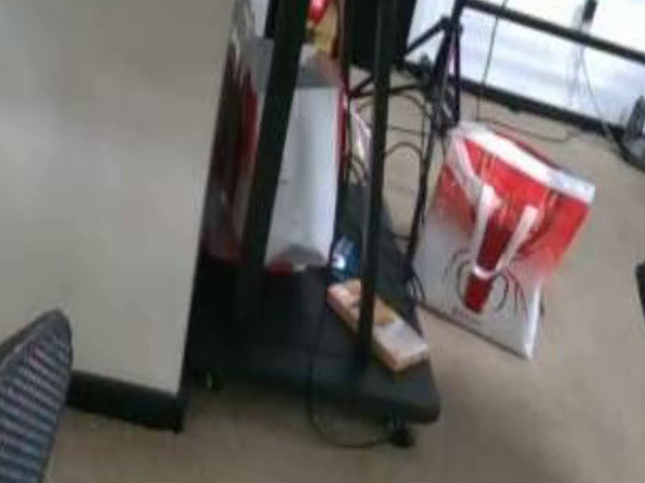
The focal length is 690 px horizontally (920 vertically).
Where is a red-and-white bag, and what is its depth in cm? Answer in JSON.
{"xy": [506, 216], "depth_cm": 132.4}
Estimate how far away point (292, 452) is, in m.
1.030
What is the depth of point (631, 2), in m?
2.791
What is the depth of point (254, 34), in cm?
118.4
